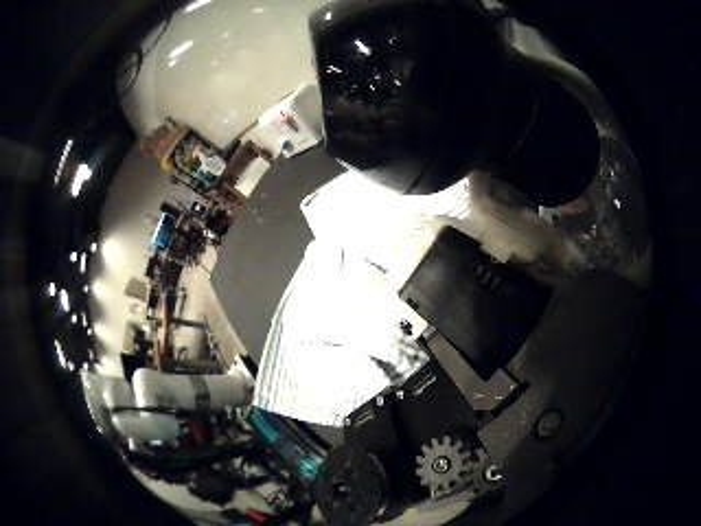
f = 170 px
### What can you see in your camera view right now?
I can see a gear, black mechanical parts, a bright white surface, a grey floor and a cluttered room.

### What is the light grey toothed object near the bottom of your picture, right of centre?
A gear

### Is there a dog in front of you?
No, I don't see a dog.

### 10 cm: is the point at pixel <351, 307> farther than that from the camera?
Yes.

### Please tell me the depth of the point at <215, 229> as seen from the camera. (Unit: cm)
The depth is 247.2 cm.

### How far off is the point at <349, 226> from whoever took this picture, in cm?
Approximately 29.1 cm.

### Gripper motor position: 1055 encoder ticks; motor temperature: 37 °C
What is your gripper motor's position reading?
1055 encoder ticks

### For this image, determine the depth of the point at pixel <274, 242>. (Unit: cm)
Somewhere near 39.5 cm.

